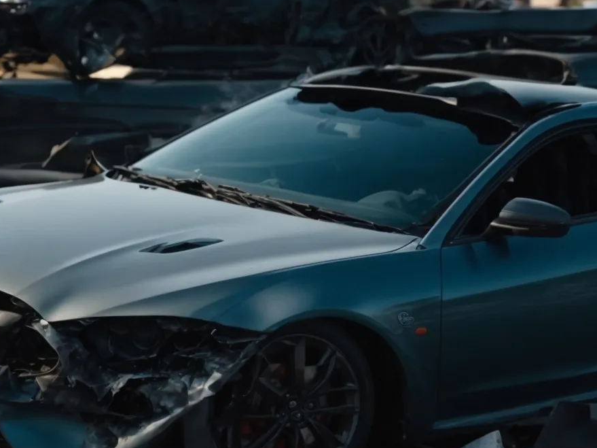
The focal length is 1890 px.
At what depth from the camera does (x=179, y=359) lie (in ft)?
19.9

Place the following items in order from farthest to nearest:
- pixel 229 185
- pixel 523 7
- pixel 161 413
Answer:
pixel 523 7 → pixel 229 185 → pixel 161 413

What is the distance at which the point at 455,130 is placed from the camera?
7300 millimetres

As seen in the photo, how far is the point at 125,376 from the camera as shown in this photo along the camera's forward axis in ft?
19.7

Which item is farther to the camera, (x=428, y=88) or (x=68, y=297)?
(x=428, y=88)

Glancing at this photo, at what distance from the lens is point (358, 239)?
261 inches

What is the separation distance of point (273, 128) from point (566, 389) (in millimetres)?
1608

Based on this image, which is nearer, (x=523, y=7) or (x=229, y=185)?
(x=229, y=185)

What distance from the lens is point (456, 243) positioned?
673 cm

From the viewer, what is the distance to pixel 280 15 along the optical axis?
580 inches

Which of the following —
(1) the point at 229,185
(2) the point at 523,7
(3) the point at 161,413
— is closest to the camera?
(3) the point at 161,413

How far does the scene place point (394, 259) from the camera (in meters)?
6.53

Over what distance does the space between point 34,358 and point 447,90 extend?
230 cm

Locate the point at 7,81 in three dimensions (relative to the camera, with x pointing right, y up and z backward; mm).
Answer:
(-1767, 862, -11422)

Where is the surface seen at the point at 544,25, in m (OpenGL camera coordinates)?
(1.75, 1.41, -13.61)

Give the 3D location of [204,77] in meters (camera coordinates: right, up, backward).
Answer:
(-0.58, 0.90, -11.67)

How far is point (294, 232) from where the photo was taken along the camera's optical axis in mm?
6621

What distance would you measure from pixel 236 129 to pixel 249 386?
1.87 metres

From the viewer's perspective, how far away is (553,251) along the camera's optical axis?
22.9 ft

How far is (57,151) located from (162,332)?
4400 mm

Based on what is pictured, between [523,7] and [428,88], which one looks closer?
[428,88]

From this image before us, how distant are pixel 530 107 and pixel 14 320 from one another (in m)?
2.37

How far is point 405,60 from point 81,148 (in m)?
3.73
